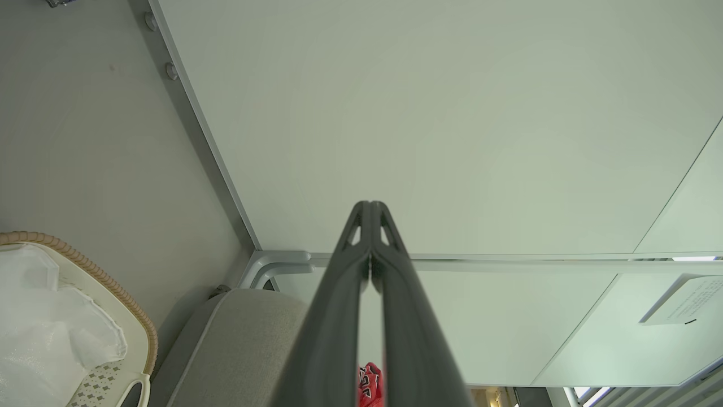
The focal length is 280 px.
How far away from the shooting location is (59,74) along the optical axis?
33.7 cm
